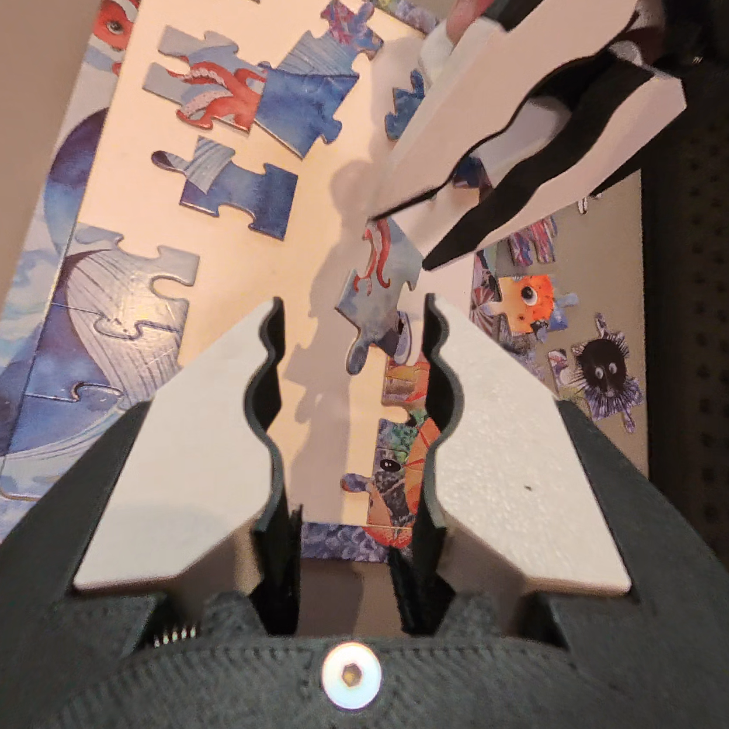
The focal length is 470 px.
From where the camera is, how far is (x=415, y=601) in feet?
0.71

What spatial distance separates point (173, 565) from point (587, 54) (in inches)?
6.35

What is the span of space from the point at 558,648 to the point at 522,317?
0.23 metres

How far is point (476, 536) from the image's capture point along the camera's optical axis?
0.07 metres

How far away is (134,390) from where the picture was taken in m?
0.18

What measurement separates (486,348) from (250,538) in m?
0.07

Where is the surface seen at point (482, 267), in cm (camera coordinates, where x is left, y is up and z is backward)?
(-6.6, 5.5, -26.3)

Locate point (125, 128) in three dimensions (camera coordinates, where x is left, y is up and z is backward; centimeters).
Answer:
(10.0, 9.9, -19.1)

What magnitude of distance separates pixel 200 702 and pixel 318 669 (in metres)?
0.01

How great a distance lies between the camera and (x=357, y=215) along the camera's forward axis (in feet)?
0.77

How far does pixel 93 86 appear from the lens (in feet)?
0.62

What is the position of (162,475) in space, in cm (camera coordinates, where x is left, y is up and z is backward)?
(3.3, -1.8, -7.7)

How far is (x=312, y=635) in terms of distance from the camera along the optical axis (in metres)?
0.20

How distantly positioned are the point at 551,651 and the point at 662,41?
0.607ft

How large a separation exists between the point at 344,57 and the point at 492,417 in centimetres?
23.2

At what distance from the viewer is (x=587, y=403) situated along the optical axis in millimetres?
284

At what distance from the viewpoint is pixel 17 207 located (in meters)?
0.17

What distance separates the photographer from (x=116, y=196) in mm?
187
